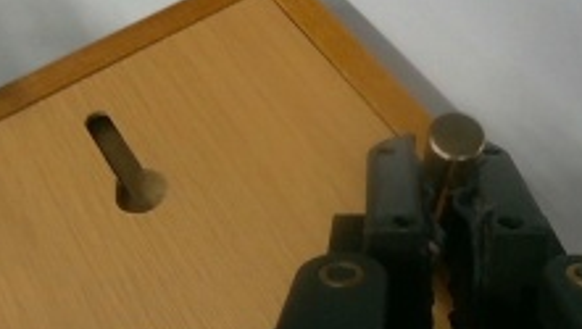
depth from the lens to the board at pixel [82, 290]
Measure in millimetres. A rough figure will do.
103 mm
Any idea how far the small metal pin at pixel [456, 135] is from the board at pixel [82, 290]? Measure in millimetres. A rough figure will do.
68 mm
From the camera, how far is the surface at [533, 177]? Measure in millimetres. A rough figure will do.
127 mm
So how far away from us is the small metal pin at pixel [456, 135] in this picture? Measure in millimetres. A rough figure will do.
82 mm
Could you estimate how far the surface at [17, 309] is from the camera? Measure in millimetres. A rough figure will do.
102 mm
